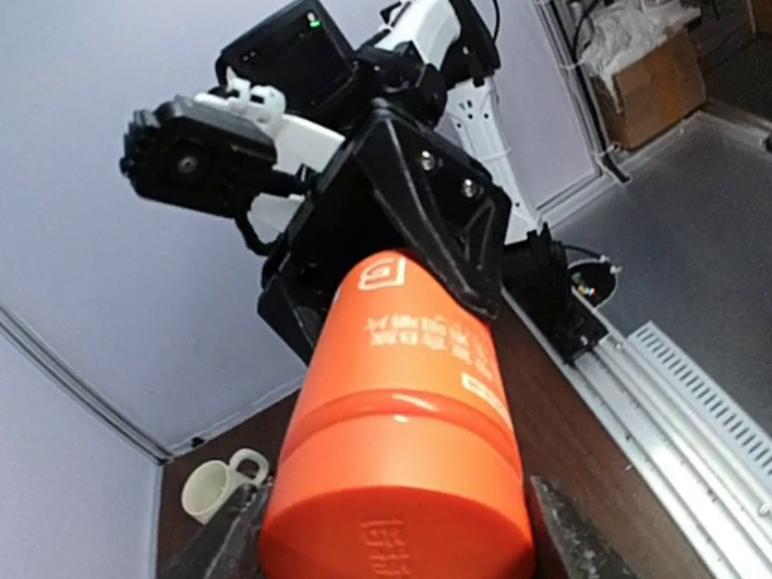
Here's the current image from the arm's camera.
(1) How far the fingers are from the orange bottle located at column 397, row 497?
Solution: Around 2.7 centimetres, I'd say.
